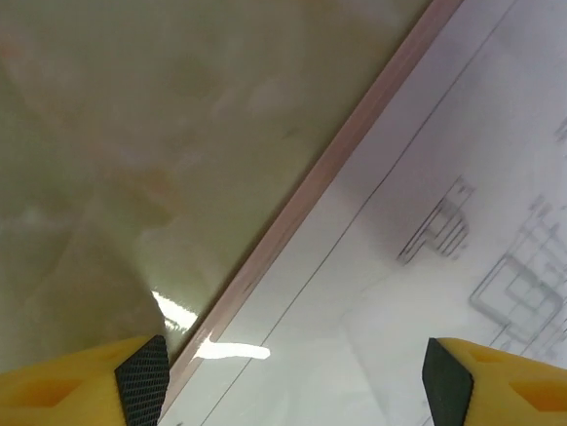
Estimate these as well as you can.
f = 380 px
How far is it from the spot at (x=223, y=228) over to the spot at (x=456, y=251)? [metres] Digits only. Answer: 0.072
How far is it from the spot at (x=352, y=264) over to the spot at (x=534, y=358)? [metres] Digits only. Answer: 0.104
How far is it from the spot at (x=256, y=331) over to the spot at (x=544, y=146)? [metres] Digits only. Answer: 0.099
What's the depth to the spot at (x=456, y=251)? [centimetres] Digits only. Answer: 11.6
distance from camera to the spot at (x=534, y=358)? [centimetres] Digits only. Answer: 15.1
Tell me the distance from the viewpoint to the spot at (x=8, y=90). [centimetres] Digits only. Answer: 6.8
